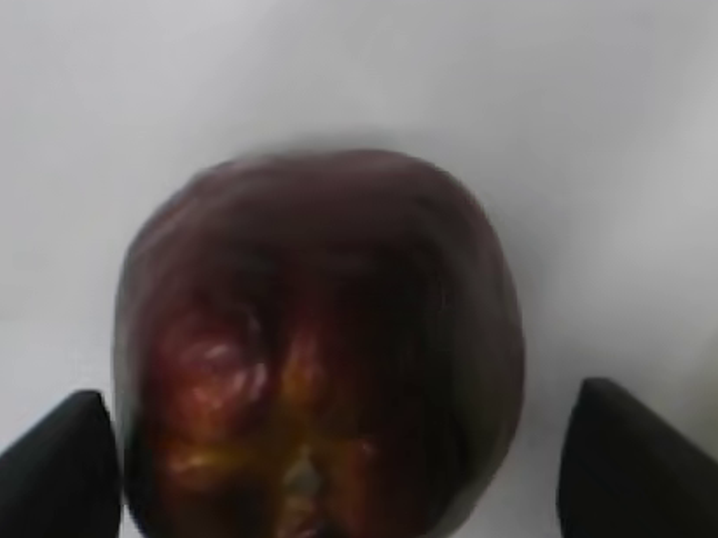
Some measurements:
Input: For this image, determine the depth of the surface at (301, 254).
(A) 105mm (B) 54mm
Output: (A) 105mm
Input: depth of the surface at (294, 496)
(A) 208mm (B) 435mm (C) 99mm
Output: (C) 99mm
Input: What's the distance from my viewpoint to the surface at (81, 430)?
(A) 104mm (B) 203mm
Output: (A) 104mm
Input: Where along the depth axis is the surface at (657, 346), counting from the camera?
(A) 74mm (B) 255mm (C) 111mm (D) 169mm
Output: (D) 169mm
